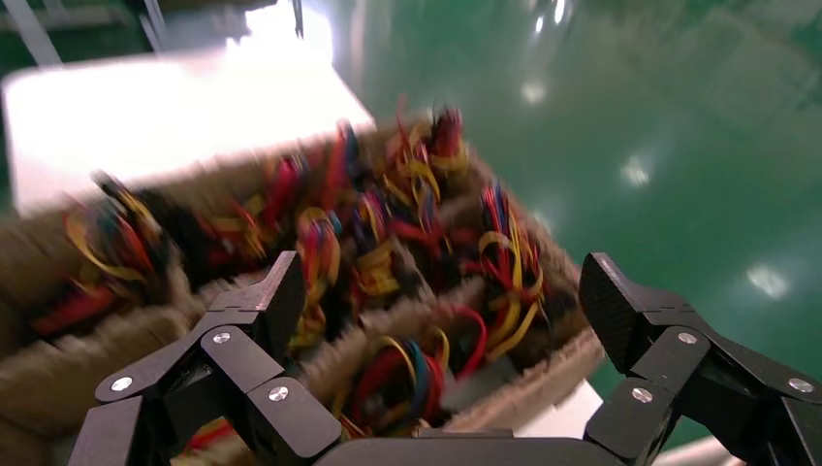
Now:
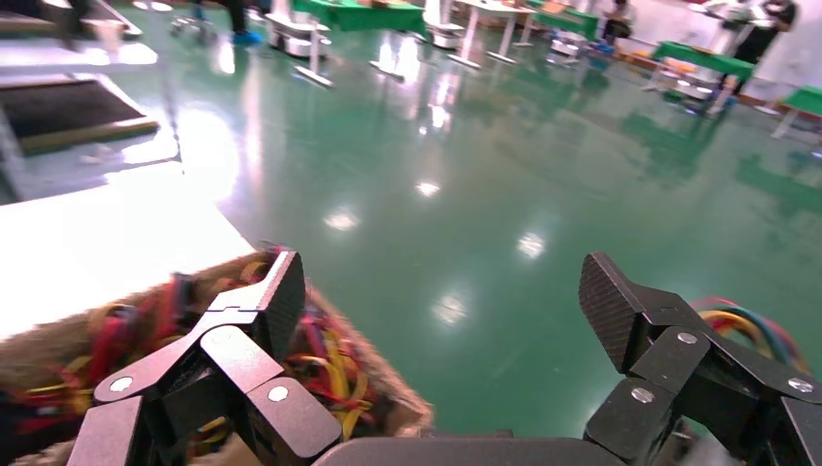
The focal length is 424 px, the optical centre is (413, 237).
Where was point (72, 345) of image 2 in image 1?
[248, 186]
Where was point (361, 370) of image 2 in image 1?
[539, 260]
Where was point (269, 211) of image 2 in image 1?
[372, 96]
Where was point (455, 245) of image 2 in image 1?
[561, 156]
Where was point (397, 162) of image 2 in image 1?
[509, 57]
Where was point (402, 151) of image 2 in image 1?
[515, 46]
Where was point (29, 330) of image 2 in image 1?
[212, 171]
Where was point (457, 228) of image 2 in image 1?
[565, 138]
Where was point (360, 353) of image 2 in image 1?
[536, 241]
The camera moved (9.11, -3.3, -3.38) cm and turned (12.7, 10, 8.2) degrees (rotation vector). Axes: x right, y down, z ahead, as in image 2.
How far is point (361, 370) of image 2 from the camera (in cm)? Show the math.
Same point in image 1: (539, 260)
Lens distortion: small
Corrected for the turn = (539, 260) rotated by (-12.7, -10, -8.2) degrees = (473, 341)
Shift in x = 473 − 361 = 112 px
Pixels from centre = 473 − 413 = 60 px
Depth = (focal length × move right − pixels from centre × move ahead) / shift = (424 × 9.11 − 60 × (-3.38)) / 112 = (3862.64 − (-202.8)) / 112 = 4065.44 / 112 = 36.3 cm
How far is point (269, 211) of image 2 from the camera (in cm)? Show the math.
Same point in image 1: (372, 96)
Lens distortion: small
Corrected for the turn = (372, 96) rotated by (-12.7, -10, -8.2) degrees = (286, 204)
Shift in x = 286 − 269 = 17 px
Pixels from centre = 286 − 413 = -127 px
Depth = (focal length × move right − pixels from centre × move ahead) / shift = (424 × 9.11 − (-127) × (-3.38)) / 17 = (3862.64 − 429.26) / 17 = 3433.38 / 17 = 202.0 cm
